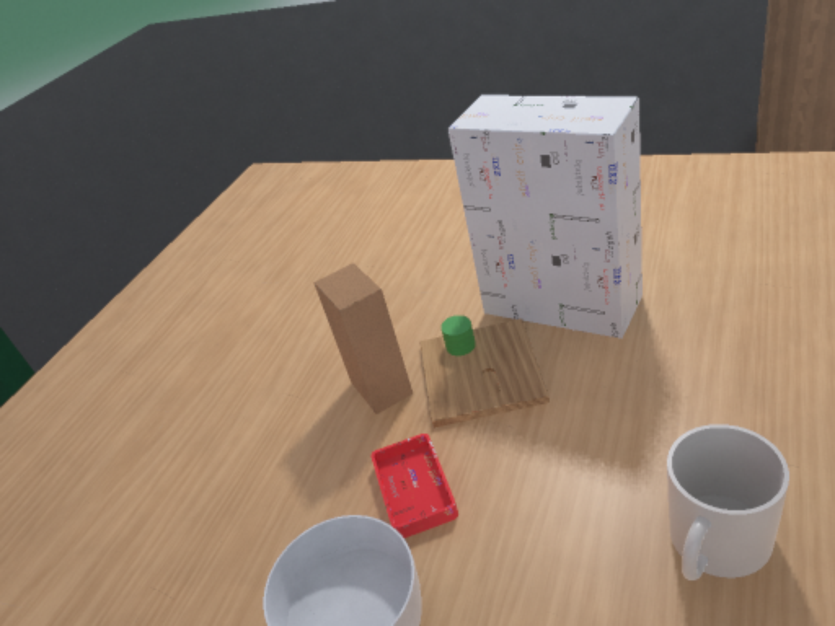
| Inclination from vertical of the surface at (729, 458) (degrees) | 2° |
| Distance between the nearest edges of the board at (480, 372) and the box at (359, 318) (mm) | 16 mm |
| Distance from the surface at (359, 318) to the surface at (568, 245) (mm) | 217 mm |
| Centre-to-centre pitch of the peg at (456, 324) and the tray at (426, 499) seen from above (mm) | 182 mm |
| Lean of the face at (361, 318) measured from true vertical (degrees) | 0° |
